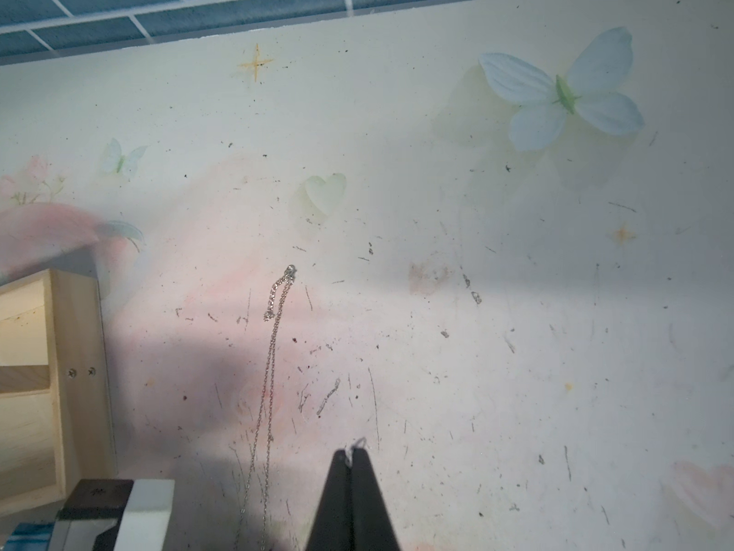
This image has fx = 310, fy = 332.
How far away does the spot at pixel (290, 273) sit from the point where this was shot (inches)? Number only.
9.5

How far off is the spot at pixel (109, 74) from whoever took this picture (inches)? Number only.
11.5

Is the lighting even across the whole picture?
No, parts are in shadow

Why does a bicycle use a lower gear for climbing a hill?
A lower gear makes pedalling easier by trading speed for more turning force at the wheel.

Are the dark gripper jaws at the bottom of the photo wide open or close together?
The jaws are close together, with their tips almost touching.

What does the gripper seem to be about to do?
Probably pick up a thin chain

